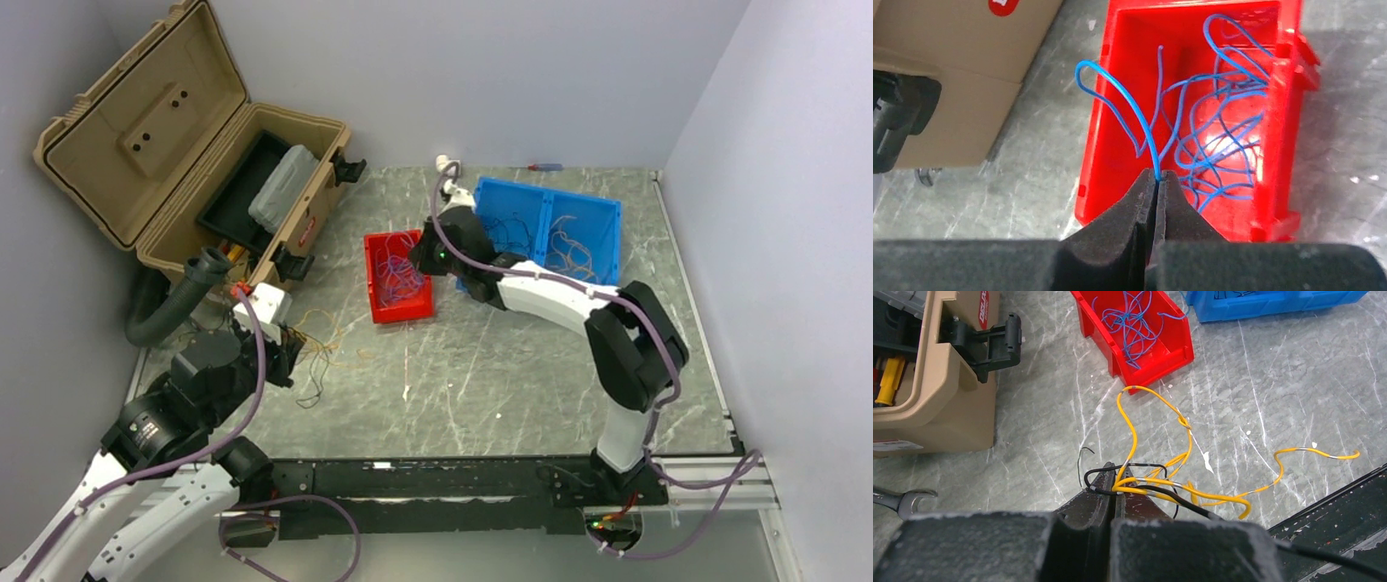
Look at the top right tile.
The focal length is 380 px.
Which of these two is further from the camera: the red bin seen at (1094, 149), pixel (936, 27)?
pixel (936, 27)
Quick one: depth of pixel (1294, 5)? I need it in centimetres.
around 16.9 centimetres
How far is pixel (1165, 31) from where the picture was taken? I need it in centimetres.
around 25.1 centimetres
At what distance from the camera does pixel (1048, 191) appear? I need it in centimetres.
around 37.1 centimetres
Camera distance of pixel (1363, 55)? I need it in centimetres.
around 21.7 centimetres
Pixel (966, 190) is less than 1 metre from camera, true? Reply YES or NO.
YES
